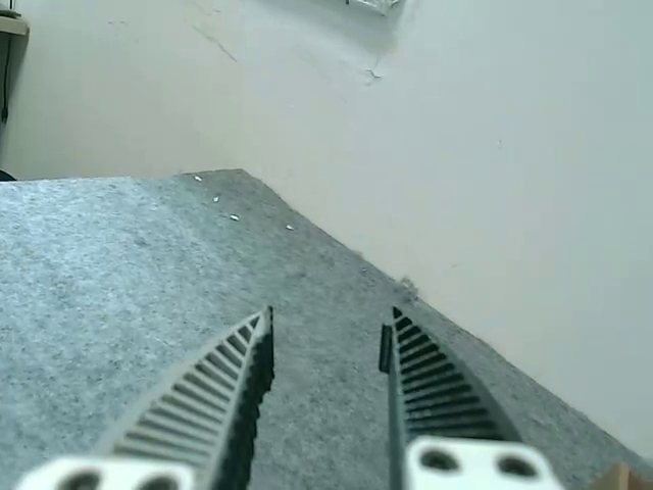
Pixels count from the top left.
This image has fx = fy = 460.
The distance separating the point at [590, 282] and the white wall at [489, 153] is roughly 17.3 cm.
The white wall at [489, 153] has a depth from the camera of 51.3 cm.
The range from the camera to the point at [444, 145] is 54.0 cm.
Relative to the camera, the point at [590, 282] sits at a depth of 48.8 cm.
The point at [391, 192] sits 59.6 cm from the camera.
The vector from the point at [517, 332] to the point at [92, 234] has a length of 46.7 cm.
